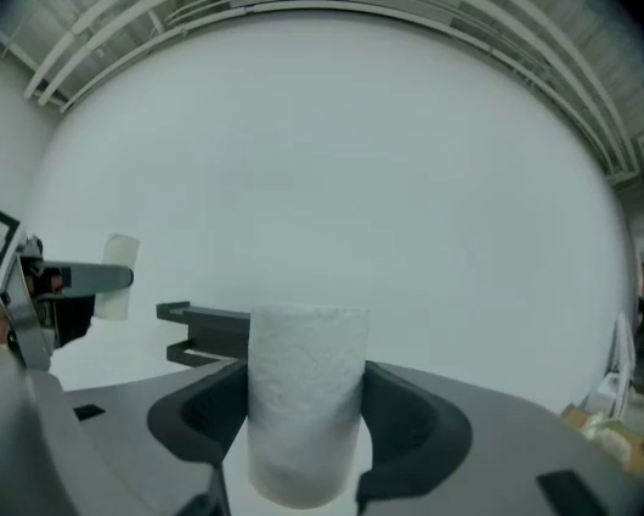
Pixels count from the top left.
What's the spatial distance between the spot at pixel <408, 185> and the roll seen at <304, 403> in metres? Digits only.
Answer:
0.398
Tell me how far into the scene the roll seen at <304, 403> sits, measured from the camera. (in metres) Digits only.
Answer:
0.082
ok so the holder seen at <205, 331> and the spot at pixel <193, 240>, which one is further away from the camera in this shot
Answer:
spot at pixel <193, 240>
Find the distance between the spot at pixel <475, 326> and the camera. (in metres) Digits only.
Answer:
0.310
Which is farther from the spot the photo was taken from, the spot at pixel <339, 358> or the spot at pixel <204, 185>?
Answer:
spot at pixel <204, 185>
